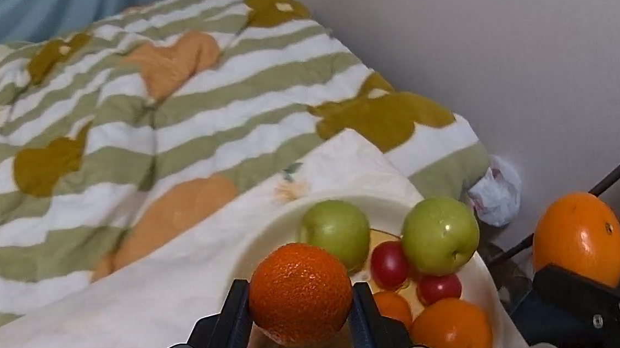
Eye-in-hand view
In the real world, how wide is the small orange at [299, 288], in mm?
33

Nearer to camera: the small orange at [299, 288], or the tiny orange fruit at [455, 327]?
small orange

